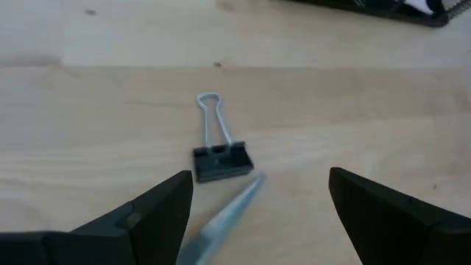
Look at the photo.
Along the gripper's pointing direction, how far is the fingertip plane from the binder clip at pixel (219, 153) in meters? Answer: 0.040
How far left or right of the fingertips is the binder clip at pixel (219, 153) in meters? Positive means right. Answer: -0.021
